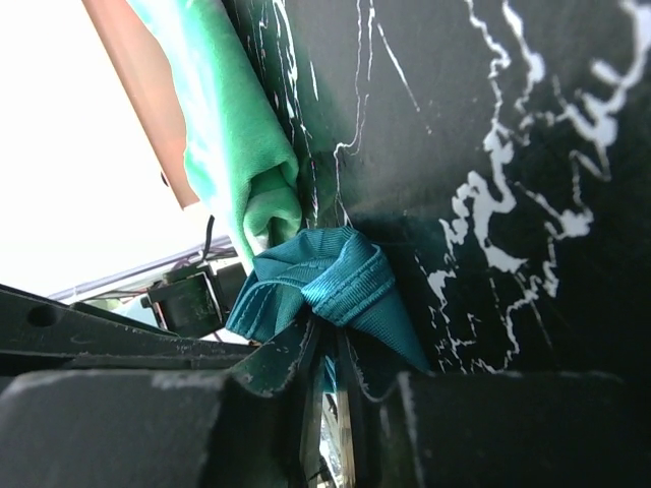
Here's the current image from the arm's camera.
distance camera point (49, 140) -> Looks like 59.5 cm.
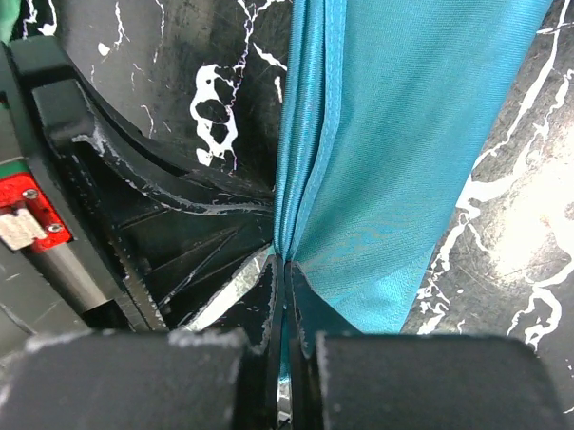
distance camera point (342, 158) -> Looks like 15.9 cm.
